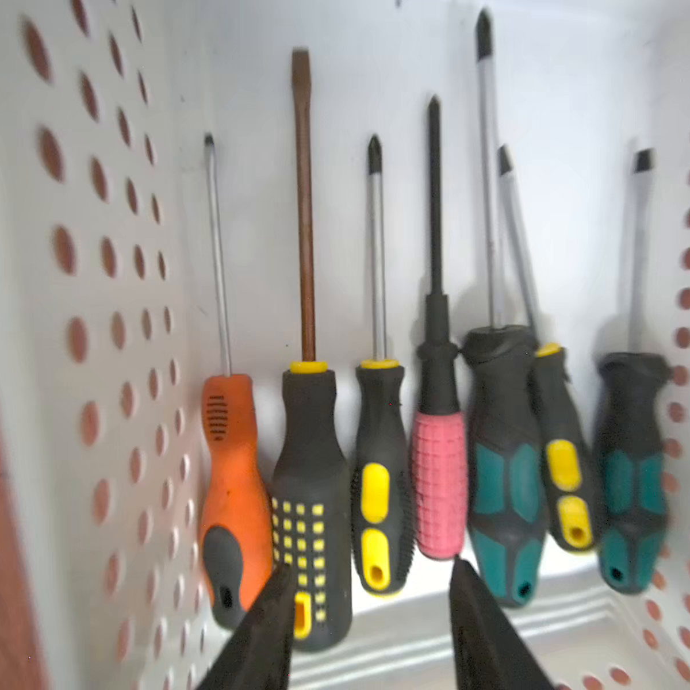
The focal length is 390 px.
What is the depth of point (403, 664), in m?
0.176
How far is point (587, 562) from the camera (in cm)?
18.8
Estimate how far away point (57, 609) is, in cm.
6.8
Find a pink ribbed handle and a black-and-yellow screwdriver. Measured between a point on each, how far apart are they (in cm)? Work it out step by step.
Pink ribbed handle: at (440, 470), depth ≈ 14.4 cm
Black-and-yellow screwdriver: at (382, 478), depth ≈ 13.9 cm
Difference in the image plane ≈ 2.2 cm
Depth difference = 14.4 − 13.9 = 0.5 cm
Total distance = √(difference in the image plane² + depth difference²) = √(2.2² + 0.5²) = 2.3 cm
